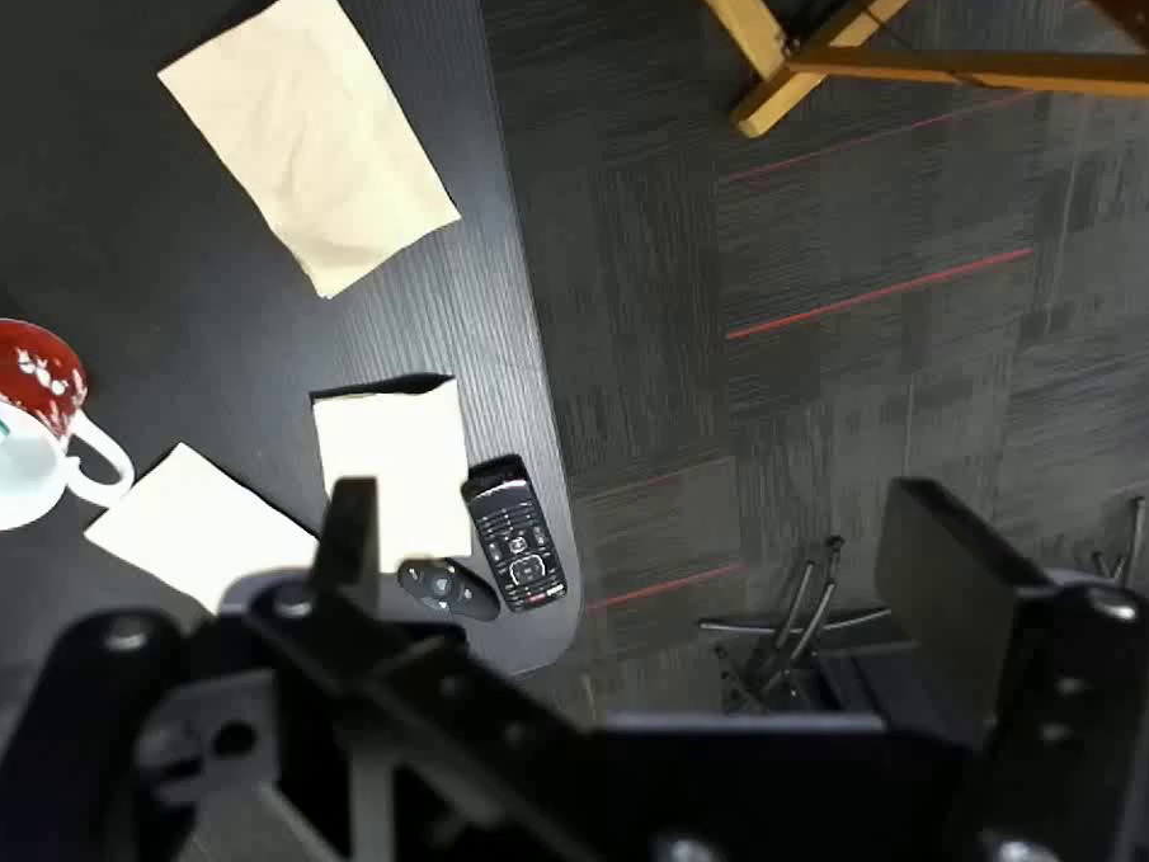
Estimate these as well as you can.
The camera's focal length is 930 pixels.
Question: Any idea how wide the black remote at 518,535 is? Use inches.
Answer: 2.3in

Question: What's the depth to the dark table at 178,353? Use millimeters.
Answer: 619mm

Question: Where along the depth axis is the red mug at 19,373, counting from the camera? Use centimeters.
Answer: 54.8cm

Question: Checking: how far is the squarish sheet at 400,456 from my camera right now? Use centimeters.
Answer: 69.8cm

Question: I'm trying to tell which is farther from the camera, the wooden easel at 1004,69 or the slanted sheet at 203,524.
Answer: the wooden easel

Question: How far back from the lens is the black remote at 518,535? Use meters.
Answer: 0.741m

